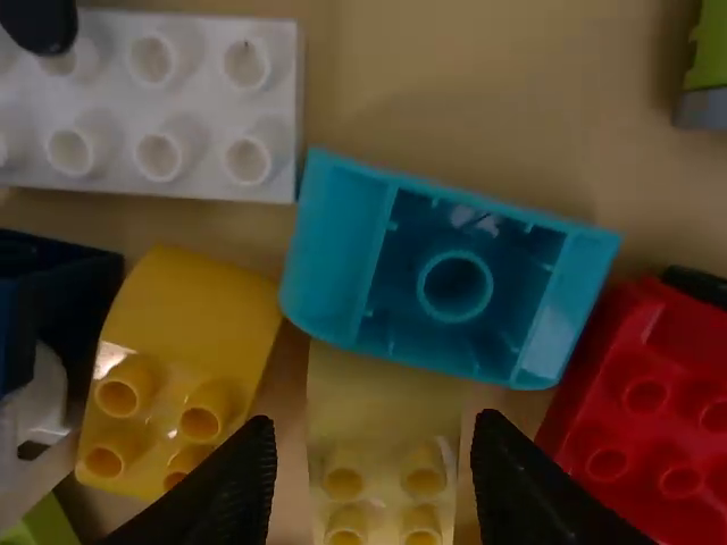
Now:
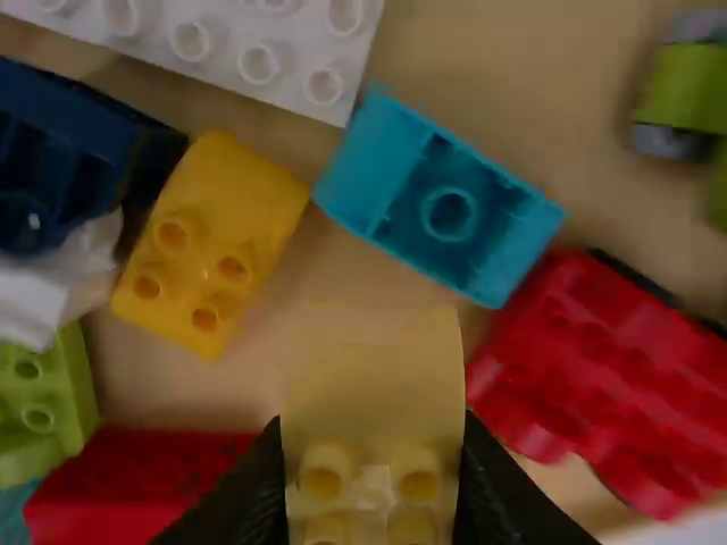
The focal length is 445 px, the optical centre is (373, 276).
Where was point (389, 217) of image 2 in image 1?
[370, 312]
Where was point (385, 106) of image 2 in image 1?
[329, 168]
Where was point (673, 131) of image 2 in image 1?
out of view
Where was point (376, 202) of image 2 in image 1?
[351, 295]
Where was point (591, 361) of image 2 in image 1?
[707, 430]
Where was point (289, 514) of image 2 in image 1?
on the gripper
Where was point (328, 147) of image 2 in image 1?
[286, 225]
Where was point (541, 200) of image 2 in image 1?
[579, 237]
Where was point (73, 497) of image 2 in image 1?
out of view
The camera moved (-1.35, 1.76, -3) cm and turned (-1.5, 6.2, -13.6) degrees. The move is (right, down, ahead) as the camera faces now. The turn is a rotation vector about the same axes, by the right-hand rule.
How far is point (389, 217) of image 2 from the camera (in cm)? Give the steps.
Same point in image 1: (370, 312)
Lens distortion: small
Corrected for the turn = (370, 312) rotated by (1.5, -6.2, 13.6) degrees = (315, 293)
Parallax in y = 293 - 217 = 76 px
Pixels from centre = 293 - 276 = 17 px
Depth = (focal length × move down - pixels from centre × move ahead) / parallax = (445 × 1.76 - 17 × (-3)) / 76 = (783.2 - (-51)) / 76 = 834.2 / 76 = 11.0 cm
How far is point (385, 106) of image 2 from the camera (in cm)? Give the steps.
Same point in image 1: (329, 168)
Lens distortion: small
Corrected for the turn = (329, 168) rotated by (1.5, -6.2, 13.6) degrees = (308, 141)
Parallax in x = 308 - 385 = -77 px
Pixels from centre = 308 - 373 = -65 px
Depth = (focal length × move right - pixels from centre × move ahead) / parallax = (445 × (-1.35) - (-65) × (-3)) / (-77) = (-600.75 - 195) / (-77) = -795.75 / (-77) = 10.3 cm
